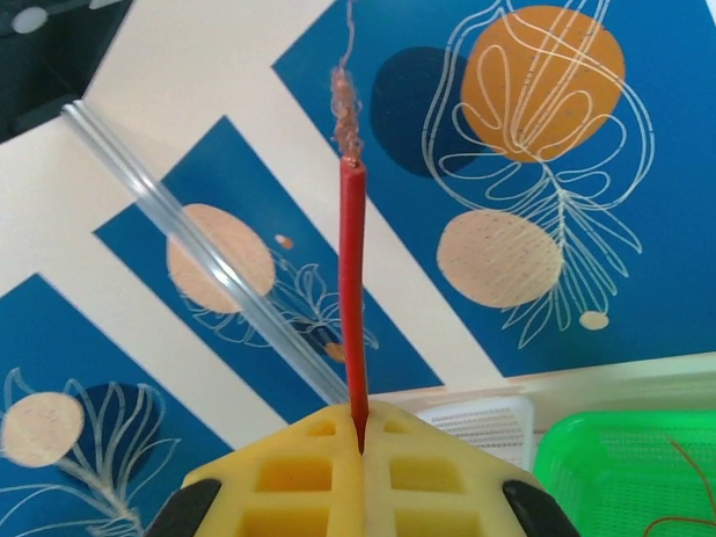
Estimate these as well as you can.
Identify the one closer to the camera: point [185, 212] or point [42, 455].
point [42, 455]
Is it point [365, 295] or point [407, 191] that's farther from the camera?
point [365, 295]
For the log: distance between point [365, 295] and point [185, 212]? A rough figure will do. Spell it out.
thirty-eight centimetres
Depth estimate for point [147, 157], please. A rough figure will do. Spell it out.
eighty-two centimetres
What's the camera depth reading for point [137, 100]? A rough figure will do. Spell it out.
seventy-four centimetres
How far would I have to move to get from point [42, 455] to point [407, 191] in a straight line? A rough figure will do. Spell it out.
sixty-four centimetres
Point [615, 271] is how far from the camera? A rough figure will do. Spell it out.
fifty-seven centimetres
